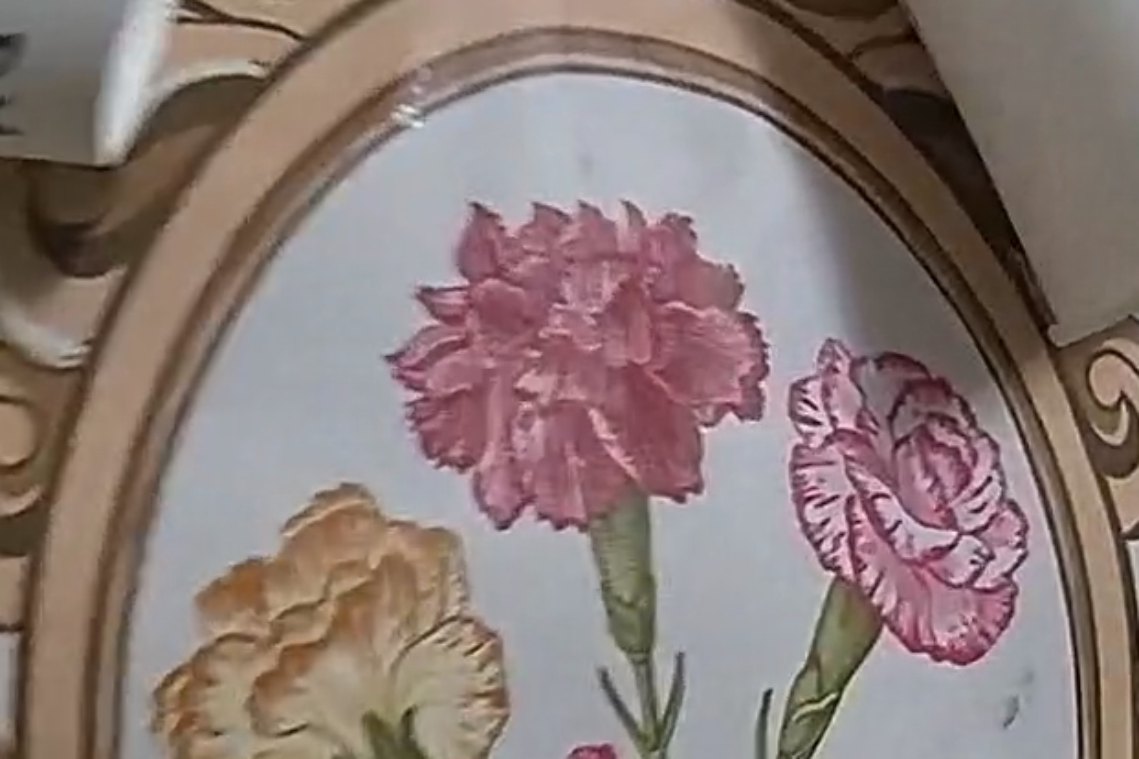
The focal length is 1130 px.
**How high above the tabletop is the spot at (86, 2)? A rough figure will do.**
5 centimeters

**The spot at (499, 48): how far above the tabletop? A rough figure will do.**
0 centimeters

